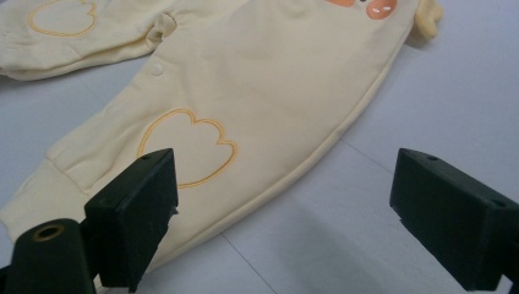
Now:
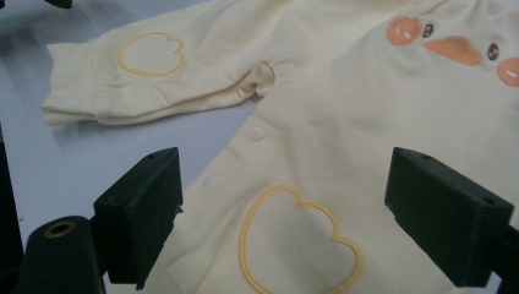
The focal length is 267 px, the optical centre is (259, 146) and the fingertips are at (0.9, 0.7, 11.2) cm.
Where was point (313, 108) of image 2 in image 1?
[209, 46]
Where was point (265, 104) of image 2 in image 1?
[164, 46]
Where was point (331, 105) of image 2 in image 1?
[223, 43]
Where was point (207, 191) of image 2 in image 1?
[108, 116]
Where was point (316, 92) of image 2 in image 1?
[212, 34]
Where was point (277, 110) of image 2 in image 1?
[175, 50]
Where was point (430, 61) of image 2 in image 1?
[313, 5]
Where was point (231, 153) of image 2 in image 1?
[134, 87]
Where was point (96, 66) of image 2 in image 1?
[3, 27]
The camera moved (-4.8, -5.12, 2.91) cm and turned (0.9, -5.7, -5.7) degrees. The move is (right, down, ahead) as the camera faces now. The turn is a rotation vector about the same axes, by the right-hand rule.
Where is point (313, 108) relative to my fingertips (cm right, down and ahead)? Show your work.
Same point in image 1: (209, 46)
Lens distortion: small
With the camera's turn undone = (209, 46) rotated by (-0.9, 5.7, 5.7) degrees = (246, 49)
Shift in x = 246 - 313 = -67 px
Pixels from centre = 246 - 259 = -13 px
Depth = (focal length * move right - pixels from centre * move ahead) / shift = (267 * (-4.8) - (-13) * 2.91) / (-67) = (-1281.6 - (-37.83)) / (-67) = -1243.77 / (-67) = 18.6 cm
Right of the camera = (x - centre x) * depth / focal length = (313 - 259) * 18.6 / 267 = 3.8 cm
Down from the camera = (y - centre y) * depth / focal length = (108 - 146) * 18.6 / 267 = -2.6 cm
Offset = (right, down, depth) - fingertips = (3.8, -2.6, 18.6) - (0.9, 0.7, 11.2) = (2.9, -3.3, 7.4) cm
Would closing now pinch that exact spot? no
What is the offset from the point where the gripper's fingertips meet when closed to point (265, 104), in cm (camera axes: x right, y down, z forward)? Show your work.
Same point in image 1: (164, 46)
Lens distortion: small
With the camera's turn undone = (164, 46) rotated by (-0.9, 5.7, 5.7) degrees = (203, 46)
Shift in x = 203 - 265 = -62 px
Pixels from centre = 203 - 259 = -56 px
Depth = (focal length * move right - pixels from centre * move ahead) / shift = (267 * (-4.8) - (-56) * 2.91) / (-62) = (-1281.6 - (-162.96)) / (-62) = -1118.64 / (-62) = 18.0 cm
Right of the camera = (x - centre x) * depth / focal length = (265 - 259) * 18.0 / 267 = 0.4 cm
Down from the camera = (y - centre y) * depth / focal length = (104 - 146) * 18.0 / 267 = -2.8 cm
Offset = (right, down, depth) - fingertips = (0.4, -2.8, 18.0) - (0.9, 0.7, 11.2) = (-0.5, -3.5, 6.8) cm
Would closing now pinch that exact spot? no
